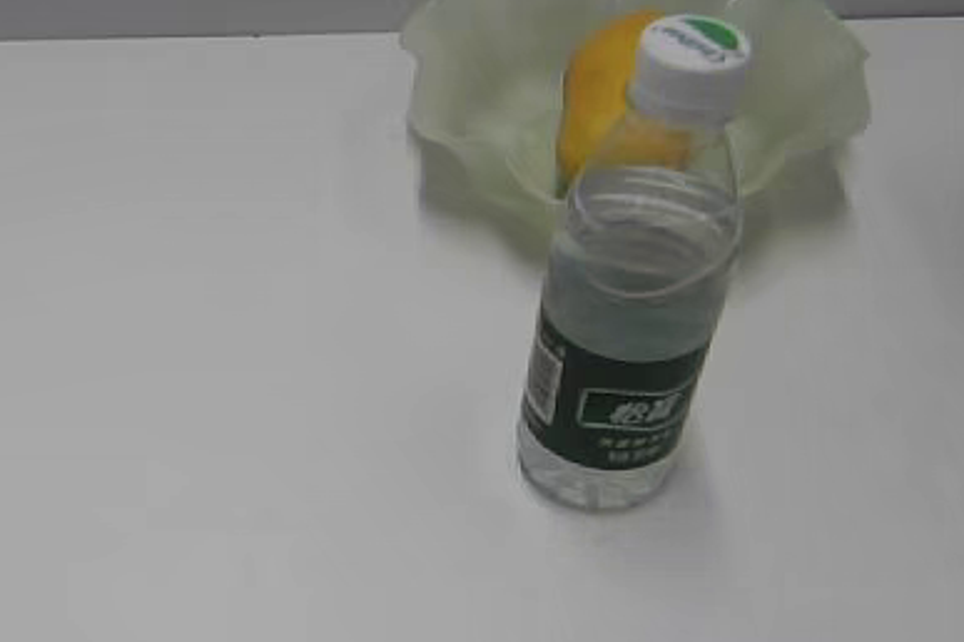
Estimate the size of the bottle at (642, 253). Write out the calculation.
Real size ≈ 16.8 cm
Edge pixels: (576, 507), (705, 18)
Size in the image = √((705 − 576)² + (507 − 18)²) = 506 px
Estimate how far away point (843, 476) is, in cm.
45.7
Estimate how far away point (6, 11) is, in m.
0.676
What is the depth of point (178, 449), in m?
0.473
